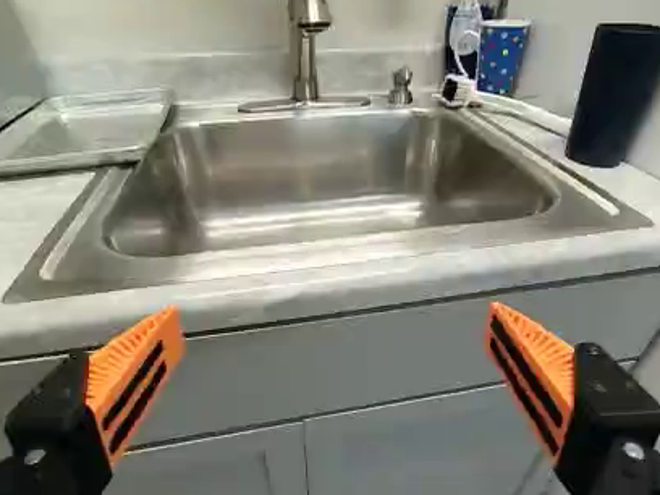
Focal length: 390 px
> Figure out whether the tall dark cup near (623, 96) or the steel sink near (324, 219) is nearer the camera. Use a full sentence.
Of the steel sink near (324, 219) and the tall dark cup near (623, 96), the shallower in depth is the tall dark cup.
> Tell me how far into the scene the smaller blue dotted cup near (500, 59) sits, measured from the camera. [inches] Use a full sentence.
The range from the camera to the smaller blue dotted cup near (500, 59) is 28.0 in.
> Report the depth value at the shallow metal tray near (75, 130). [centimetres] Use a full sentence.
The z-distance from the camera to the shallow metal tray near (75, 130) is 67.5 cm.
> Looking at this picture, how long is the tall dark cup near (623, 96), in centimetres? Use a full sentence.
The physical length of the tall dark cup near (623, 96) comes to roughly 17.3 cm.
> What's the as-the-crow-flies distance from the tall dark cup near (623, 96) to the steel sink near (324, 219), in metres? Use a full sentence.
The real-world distance between the tall dark cup near (623, 96) and the steel sink near (324, 219) is approximately 0.509 m.
